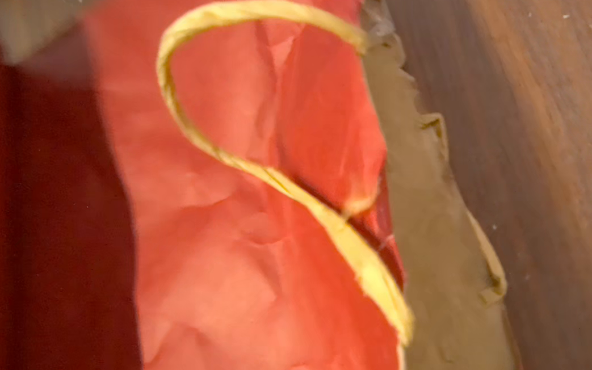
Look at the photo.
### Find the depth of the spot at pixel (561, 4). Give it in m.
Maybe 0.154 meters.

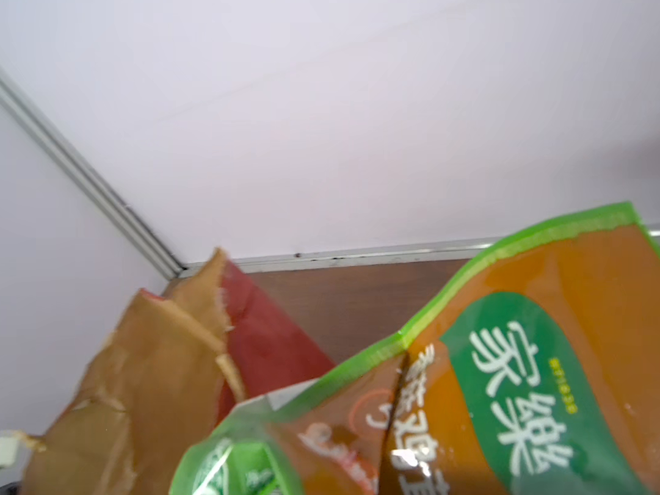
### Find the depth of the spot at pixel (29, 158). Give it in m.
Maybe 0.661 meters.

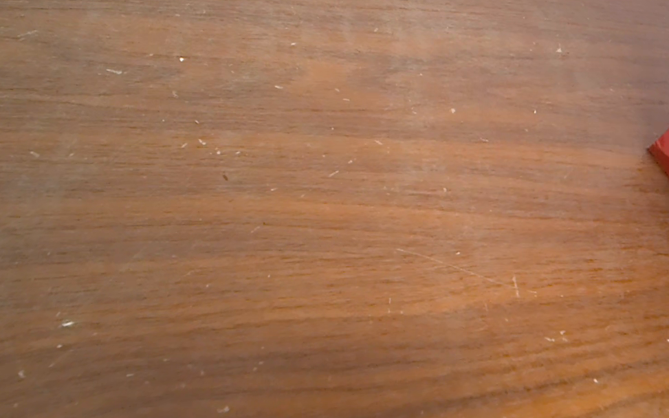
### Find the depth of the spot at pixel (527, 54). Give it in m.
Maybe 0.251 meters.

